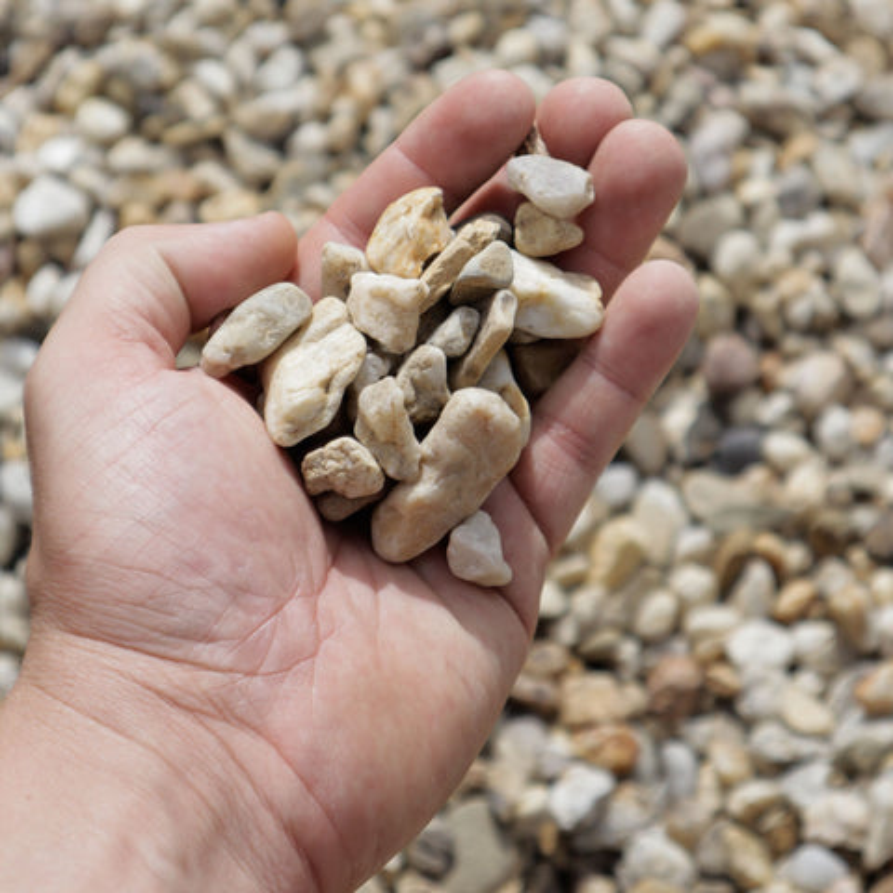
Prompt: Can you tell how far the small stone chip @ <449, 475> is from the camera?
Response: Its depth is about 32.8 centimeters.

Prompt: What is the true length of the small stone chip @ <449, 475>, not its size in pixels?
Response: Approximately 3.7 centimeters.

